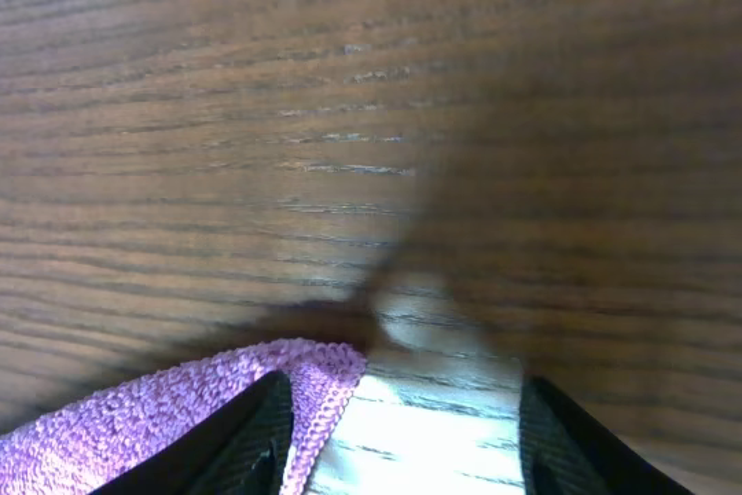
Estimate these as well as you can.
How much approach distance remains between the fingertips and the soft lilac terry cloth at (90, 440)? Measure in centimetres. Roughly is fine. Answer in JSON.
=> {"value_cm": 2}
What vertical correction in the tool frame aligns the tool tip with the soft lilac terry cloth at (90, 440)? Measure in centimetres. Roughly is fine. Answer in JSON. Count up as positive.
=> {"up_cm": -3}
How much do the fingers need to go left or right to get in line with the soft lilac terry cloth at (90, 440)? Measure in centimetres. Roughly is fine. Answer in JSON. Positive means right.
=> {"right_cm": -9}
